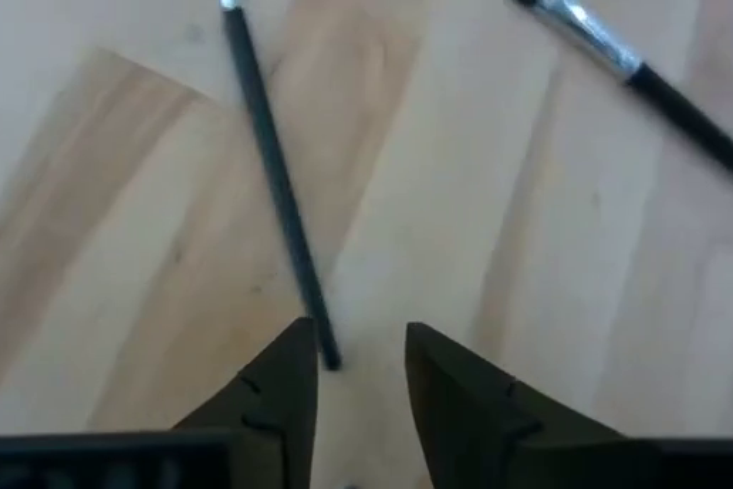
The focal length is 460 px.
- Quick sanity check: is the brush at column 280, row 201 closer than 3 centimeters to the end effector tips?
- No
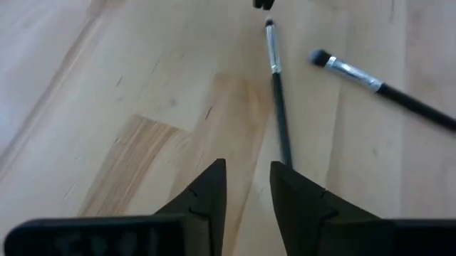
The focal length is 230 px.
- Quick sanity check: is the silver collar at column 370, row 82 closer than 5.7 centimeters to the end effector tips?
- No
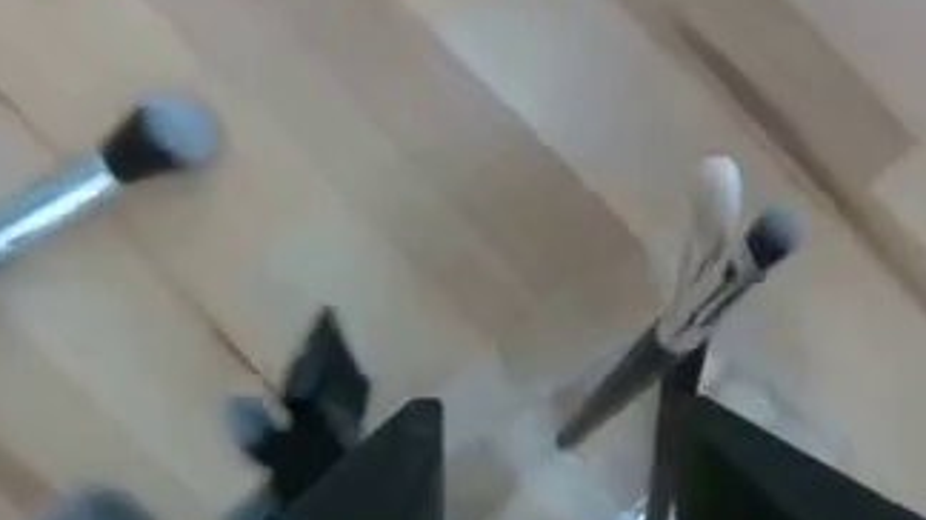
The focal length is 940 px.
- Quick sanity check: is the loose pale-tipped brush at column 7, row 232 closer than 41 centimeters to the end effector tips?
- Yes
